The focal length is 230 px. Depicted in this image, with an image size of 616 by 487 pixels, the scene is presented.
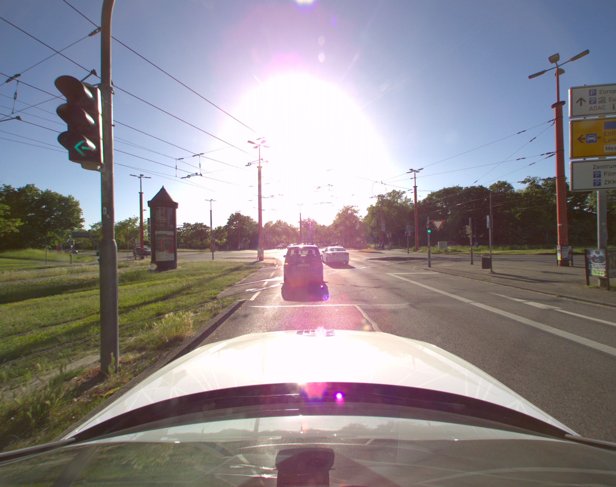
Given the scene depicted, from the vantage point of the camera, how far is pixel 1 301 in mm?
6776

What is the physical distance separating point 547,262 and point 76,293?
27006mm

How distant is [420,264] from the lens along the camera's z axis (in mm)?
18195

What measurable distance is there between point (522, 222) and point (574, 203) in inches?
313

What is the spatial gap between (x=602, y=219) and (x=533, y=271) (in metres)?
52.8

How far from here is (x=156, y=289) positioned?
7.95 m

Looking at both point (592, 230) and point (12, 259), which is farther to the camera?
point (592, 230)

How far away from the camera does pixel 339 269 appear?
51.2ft

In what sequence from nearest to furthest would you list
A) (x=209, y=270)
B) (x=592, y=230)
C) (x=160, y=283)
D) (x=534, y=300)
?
(x=534, y=300) → (x=160, y=283) → (x=209, y=270) → (x=592, y=230)

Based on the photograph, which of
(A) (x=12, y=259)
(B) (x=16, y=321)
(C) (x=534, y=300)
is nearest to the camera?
(B) (x=16, y=321)

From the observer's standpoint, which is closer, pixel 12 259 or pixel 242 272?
pixel 242 272

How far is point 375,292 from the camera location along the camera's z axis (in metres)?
7.63

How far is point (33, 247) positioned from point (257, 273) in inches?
1987

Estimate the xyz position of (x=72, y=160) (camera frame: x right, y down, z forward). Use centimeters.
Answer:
(-254, -85, 244)

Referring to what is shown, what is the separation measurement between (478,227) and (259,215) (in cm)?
4806

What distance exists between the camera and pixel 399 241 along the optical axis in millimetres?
74183

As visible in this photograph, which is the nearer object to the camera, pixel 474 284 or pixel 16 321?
pixel 16 321

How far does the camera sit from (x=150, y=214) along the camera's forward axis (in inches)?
571

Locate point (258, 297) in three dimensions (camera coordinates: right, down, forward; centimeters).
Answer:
(-161, 164, 694)

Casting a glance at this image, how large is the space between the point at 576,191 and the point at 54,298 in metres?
16.5

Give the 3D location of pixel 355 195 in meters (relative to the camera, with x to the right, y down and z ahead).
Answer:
(4.37, -4.62, 23.22)

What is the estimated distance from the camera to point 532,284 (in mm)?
8564

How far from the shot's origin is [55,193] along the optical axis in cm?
4424
